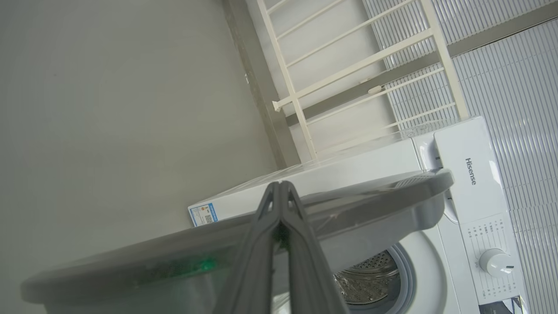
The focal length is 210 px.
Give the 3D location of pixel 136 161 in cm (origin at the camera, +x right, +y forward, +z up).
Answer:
(-45.9, 66.2, 2.5)

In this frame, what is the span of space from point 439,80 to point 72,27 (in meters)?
1.663

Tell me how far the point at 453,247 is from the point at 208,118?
102.1cm

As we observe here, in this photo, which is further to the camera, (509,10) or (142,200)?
(509,10)

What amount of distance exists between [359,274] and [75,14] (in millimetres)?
1179

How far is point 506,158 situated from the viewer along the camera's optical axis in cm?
109.8

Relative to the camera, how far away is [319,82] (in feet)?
4.805

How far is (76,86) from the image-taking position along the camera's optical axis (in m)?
0.576

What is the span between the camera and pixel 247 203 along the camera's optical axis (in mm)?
621

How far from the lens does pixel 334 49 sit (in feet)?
4.618

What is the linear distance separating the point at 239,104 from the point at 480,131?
3.922ft

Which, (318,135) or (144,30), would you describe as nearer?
(144,30)

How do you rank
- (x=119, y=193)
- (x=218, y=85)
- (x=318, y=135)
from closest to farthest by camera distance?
(x=119, y=193) < (x=218, y=85) < (x=318, y=135)

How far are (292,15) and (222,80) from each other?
740 millimetres

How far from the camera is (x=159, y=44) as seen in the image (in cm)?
90.9

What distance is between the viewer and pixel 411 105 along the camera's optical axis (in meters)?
1.277

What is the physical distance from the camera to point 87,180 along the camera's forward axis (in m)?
0.533

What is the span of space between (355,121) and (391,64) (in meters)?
0.394

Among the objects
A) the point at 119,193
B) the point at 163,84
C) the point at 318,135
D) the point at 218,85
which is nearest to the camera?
the point at 119,193

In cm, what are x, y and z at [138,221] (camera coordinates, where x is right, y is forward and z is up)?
(-41.6, 60.7, -15.2)

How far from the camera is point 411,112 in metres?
1.283

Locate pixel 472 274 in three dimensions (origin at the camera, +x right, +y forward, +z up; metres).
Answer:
(0.400, 0.428, -0.221)

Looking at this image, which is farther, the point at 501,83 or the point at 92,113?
the point at 501,83
